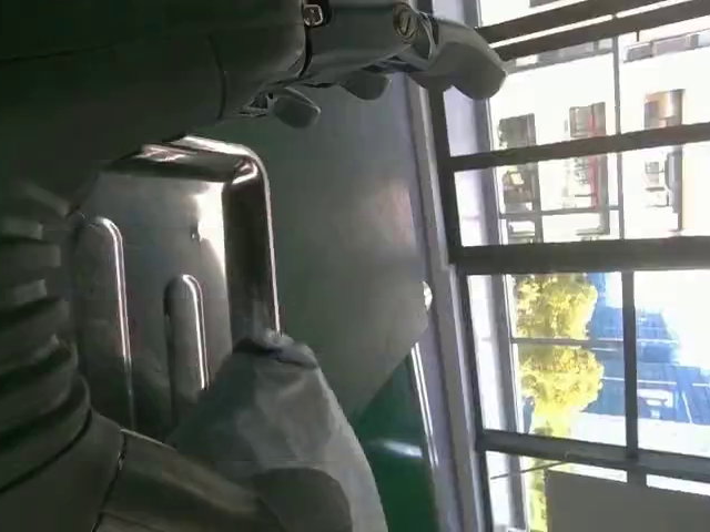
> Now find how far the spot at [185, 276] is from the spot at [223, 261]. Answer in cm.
2.5cm.
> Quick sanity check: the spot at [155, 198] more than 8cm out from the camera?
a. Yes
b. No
a
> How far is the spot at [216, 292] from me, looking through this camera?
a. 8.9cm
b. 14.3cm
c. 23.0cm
c
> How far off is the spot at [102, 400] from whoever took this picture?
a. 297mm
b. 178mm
b
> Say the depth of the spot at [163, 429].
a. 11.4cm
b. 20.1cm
b
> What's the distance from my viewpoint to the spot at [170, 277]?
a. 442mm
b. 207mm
b
